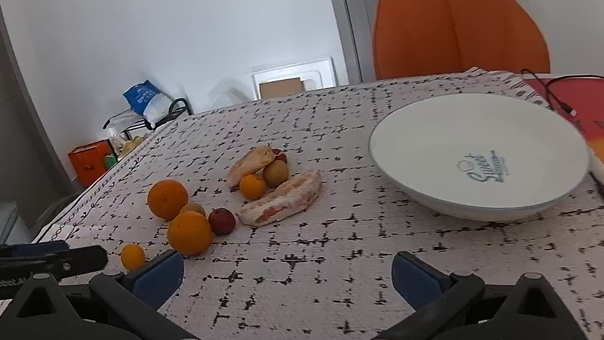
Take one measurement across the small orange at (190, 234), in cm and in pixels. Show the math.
True size ≈ 3.7 cm
Edges: (174, 218), (205, 249)
Apparent size = √((205 − 174)² + (249 − 218)²) = 44 px
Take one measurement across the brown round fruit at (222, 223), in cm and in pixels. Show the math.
True size ≈ 2.4 cm
Edges: (218, 208), (226, 234)
Apparent size = √((226 − 218)² + (234 − 208)²) = 27 px
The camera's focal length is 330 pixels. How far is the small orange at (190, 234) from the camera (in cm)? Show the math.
Depth = focal length × true size ÷ apparent size = 330 × 3.7 ÷ 44 = 27.8 cm
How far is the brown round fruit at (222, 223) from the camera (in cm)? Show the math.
Depth = focal length × true size ÷ apparent size = 330 × 2.4 ÷ 27 = 29.3 cm
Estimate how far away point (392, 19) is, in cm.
67.4
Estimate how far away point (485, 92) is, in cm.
39.5
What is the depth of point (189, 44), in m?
1.80
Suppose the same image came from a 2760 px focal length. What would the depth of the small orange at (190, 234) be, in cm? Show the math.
Depth = focal length × true size ÷ apparent size = 2760 × 3.7 ÷ 44 = 232.1 cm
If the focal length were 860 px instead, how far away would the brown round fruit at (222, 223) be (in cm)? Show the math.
Depth = focal length × true size ÷ apparent size = 860 × 2.4 ÷ 27 = 76.4 cm
